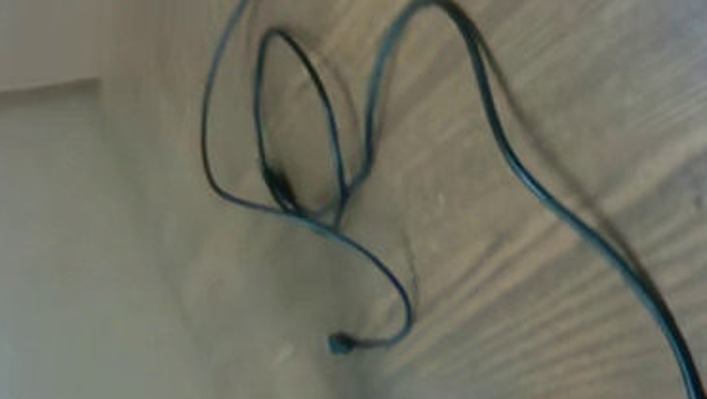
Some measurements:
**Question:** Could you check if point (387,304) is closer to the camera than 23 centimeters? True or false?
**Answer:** False.

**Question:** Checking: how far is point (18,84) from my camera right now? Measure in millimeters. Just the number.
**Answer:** 1043

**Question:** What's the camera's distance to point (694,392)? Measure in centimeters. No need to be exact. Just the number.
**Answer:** 23

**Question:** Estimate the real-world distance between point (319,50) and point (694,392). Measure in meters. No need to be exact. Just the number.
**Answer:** 0.29

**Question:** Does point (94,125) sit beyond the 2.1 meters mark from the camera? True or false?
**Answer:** False.

